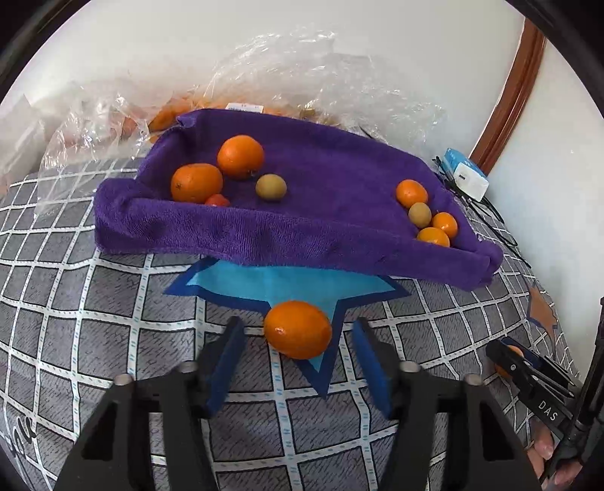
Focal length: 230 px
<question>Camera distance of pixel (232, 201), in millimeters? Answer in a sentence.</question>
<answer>Relative to the camera, pixel (232, 201) sits at a depth of 181 mm.</answer>
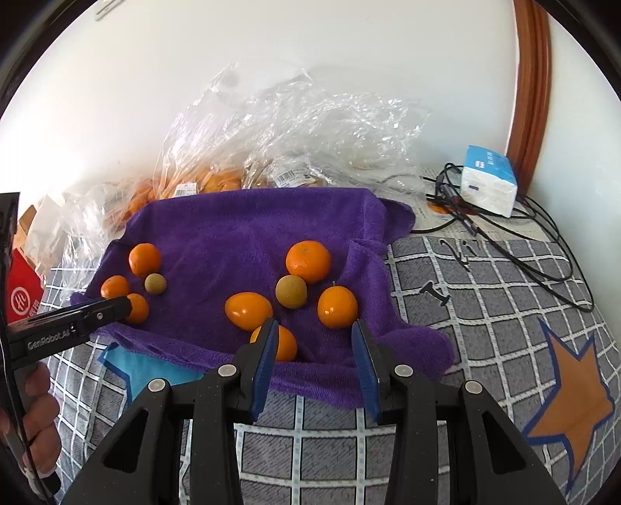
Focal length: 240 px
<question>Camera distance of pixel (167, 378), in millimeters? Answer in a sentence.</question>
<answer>Relative to the camera, pixel (167, 378) sits at a depth of 165 mm.</answer>
